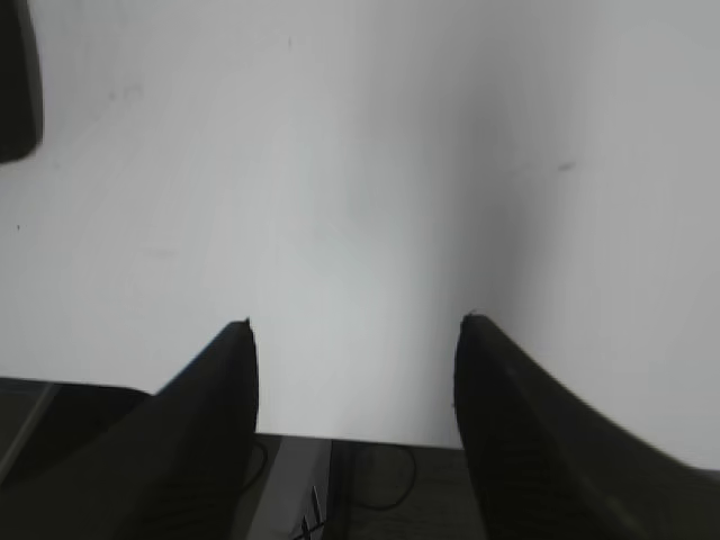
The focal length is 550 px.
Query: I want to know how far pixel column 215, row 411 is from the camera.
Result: Approx. 0.09 metres
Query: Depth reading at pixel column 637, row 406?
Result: Approx. 0.33 metres
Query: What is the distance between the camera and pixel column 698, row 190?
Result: Approx. 0.30 metres
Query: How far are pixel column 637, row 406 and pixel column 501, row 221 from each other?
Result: Approx. 0.14 metres
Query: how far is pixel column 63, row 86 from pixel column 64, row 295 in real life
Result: Approx. 0.13 metres
